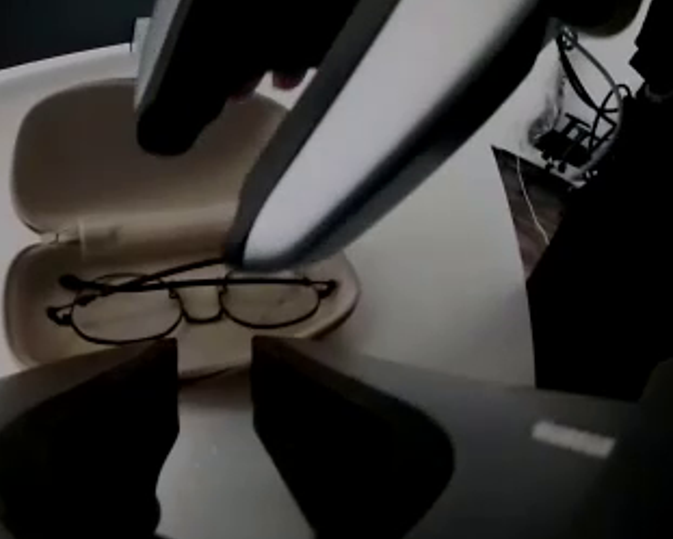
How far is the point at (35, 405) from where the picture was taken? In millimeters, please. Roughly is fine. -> The range from the camera to the point at (35, 405) is 40 mm.
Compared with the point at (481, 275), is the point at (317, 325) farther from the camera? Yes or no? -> no
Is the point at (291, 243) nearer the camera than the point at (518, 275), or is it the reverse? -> Measured from the camera, the closer of the point at (291, 243) and the point at (518, 275) is the point at (291, 243).
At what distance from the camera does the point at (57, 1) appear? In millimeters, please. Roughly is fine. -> The camera's distance to the point at (57, 1) comes out to 211 mm.
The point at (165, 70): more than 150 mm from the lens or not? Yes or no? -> no
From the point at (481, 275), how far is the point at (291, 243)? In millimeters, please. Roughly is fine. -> The distance of the point at (481, 275) from the point at (291, 243) is about 239 mm.
